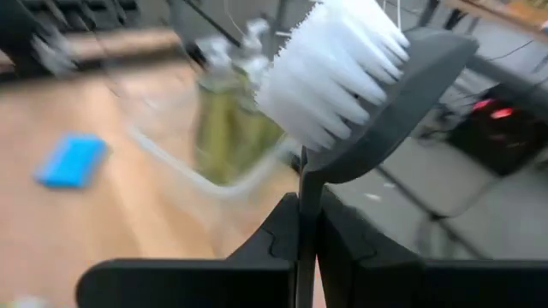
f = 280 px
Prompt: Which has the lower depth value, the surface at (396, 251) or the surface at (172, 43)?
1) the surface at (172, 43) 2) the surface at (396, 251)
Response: 2)

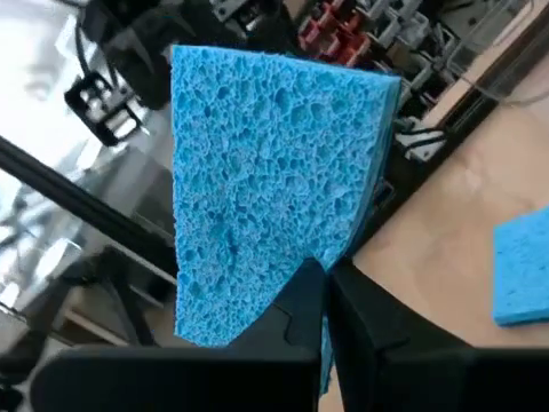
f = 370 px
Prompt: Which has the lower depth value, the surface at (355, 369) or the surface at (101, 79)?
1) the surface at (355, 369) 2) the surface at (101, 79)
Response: 1)

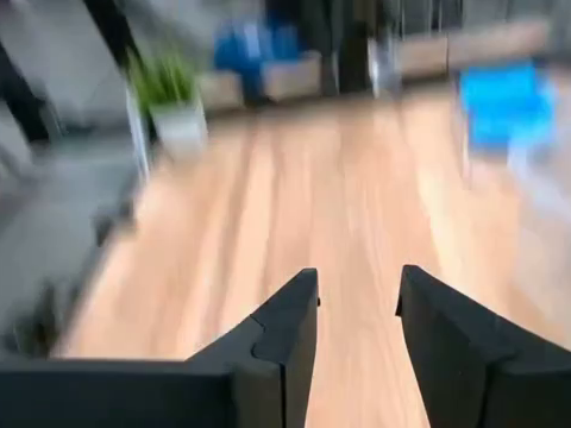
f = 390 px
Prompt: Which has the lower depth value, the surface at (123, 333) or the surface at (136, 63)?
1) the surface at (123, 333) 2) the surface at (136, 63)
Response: 1)

